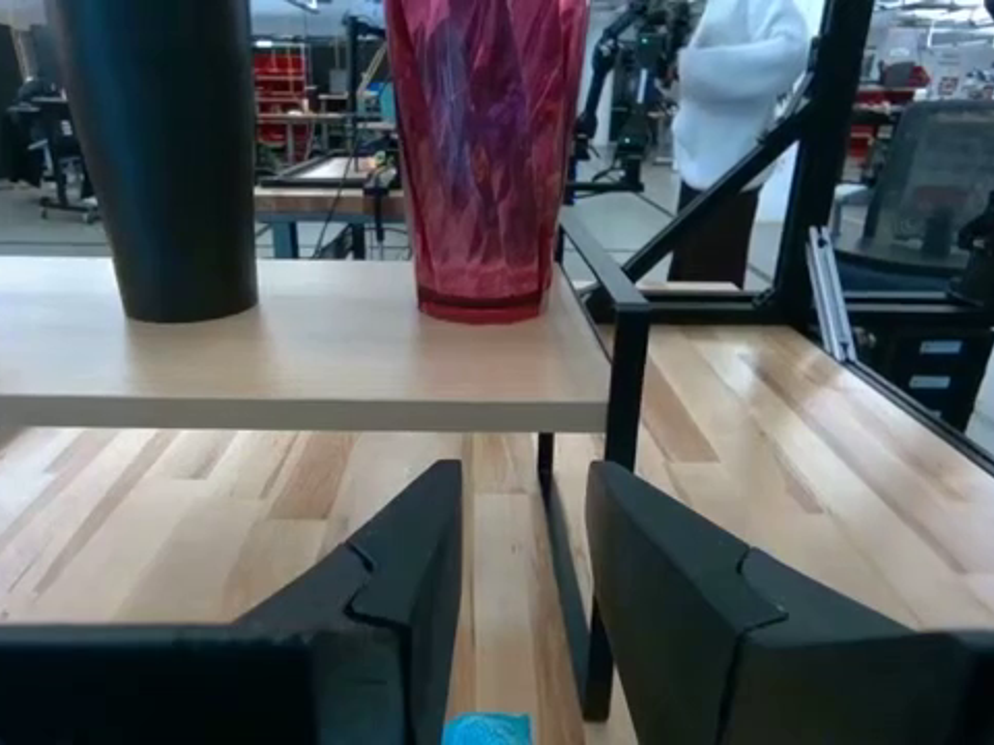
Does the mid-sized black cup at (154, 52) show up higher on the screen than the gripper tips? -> Yes.
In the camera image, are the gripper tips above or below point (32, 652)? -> In the camera image, the gripper tips are above point (32, 652).
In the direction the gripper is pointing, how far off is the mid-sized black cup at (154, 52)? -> I'd say 6.8 inches.
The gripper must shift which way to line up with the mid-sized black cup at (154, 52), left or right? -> I'd say left.
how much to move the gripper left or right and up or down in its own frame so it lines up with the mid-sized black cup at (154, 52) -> Move the gripper 5.0 inches to the left and 3.3 inches up.
